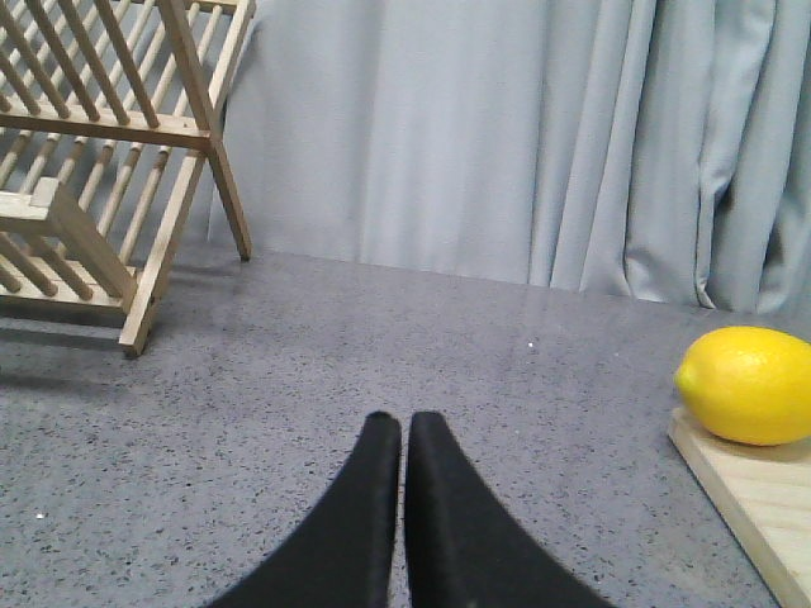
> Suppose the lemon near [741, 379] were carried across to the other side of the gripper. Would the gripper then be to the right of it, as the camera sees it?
yes
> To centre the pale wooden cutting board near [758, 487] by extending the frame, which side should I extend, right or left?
right
